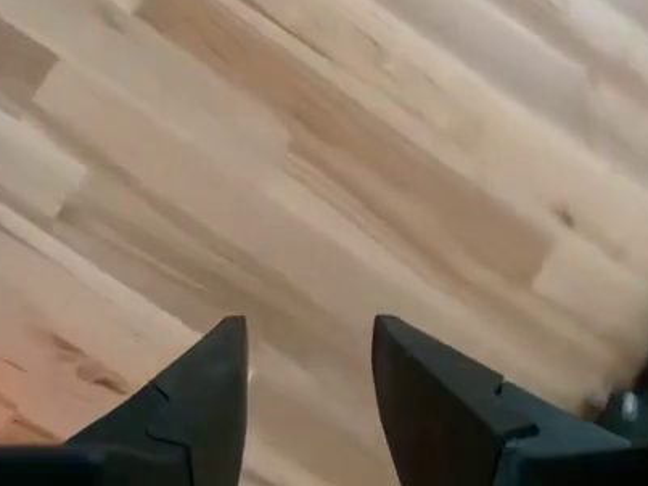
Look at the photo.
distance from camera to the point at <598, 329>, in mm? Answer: 341
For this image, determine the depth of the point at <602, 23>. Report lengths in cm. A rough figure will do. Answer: 35
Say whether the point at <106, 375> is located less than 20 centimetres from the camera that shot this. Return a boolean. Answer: False
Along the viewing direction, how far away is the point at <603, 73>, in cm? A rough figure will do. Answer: 35
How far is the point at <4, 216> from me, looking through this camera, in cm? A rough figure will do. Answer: 28
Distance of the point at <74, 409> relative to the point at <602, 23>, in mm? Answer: 398
